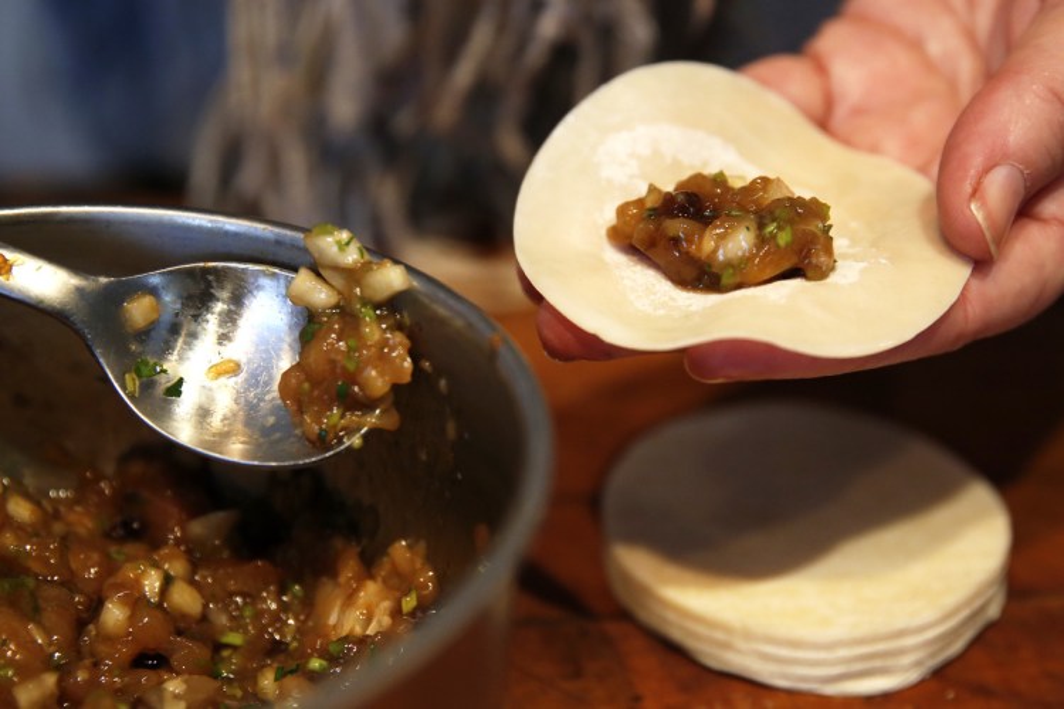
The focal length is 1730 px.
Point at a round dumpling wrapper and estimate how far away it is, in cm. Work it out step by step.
Pixel: (744, 148)
Opposite edges: (527, 173), (969, 271)
Span in pixels = sqrt((969 - 527)^2 + (271 - 173)^2) = 453 px
Real span: about 9.0 cm
Depth = focal length * real span / span in pixels = 1730 * 9.0 / 453 = 34.4 cm
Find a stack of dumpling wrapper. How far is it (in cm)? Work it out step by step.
Pixel: (805, 546)
Opposite edges: (603, 512), (1003, 580)
Span in pixels = sqrt((1003 - 603)^2 + (580 - 512)^2) = 406 px
Real span: about 8.8 cm
Depth = focal length * real span / span in pixels = 1730 * 8.8 / 406 = 37.5 cm
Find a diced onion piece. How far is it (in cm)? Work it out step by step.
Pixel: (335, 247)
Opposite edges: (304, 238), (366, 257)
Span in pixels = sqrt((366 - 304)^2 + (257 - 238)^2) = 65 px
Real span: about 1.2 cm
Depth = focal length * real span / span in pixels = 1730 * 1.2 / 65 = 31.9 cm
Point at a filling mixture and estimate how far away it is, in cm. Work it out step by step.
Pixel: (727, 231)
Opposite edges: (613, 226), (829, 240)
Span in pixels = sqrt((829 - 613)^2 + (240 - 226)^2) = 216 px
Real span: about 4.1 cm
Depth = focal length * real span / span in pixels = 1730 * 4.1 / 216 = 32.8 cm
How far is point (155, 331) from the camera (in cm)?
31.7
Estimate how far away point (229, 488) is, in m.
0.33
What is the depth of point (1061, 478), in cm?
41.3
